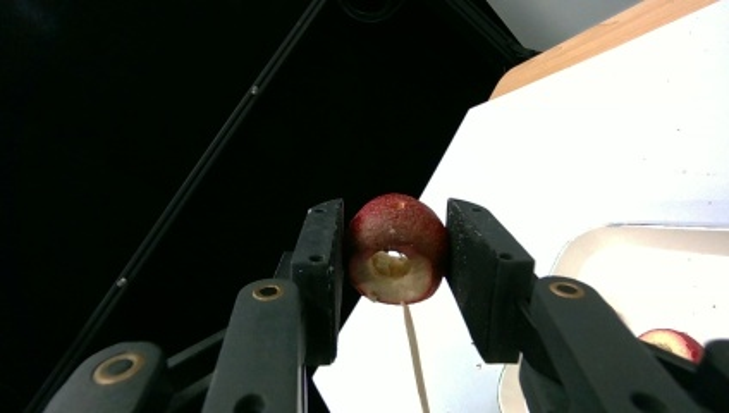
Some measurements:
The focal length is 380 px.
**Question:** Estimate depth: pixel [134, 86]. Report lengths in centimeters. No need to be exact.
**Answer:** 116 cm, roughly.

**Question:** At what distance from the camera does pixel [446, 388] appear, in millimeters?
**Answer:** About 322 mm from the camera.

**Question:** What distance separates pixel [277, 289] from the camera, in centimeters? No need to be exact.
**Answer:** The depth is 7 cm.

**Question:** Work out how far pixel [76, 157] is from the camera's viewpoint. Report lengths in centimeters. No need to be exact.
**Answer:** Depth: 111 cm.

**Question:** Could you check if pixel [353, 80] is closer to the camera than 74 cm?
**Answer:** No

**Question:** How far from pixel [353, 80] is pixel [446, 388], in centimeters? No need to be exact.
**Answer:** Looks like 125 cm.

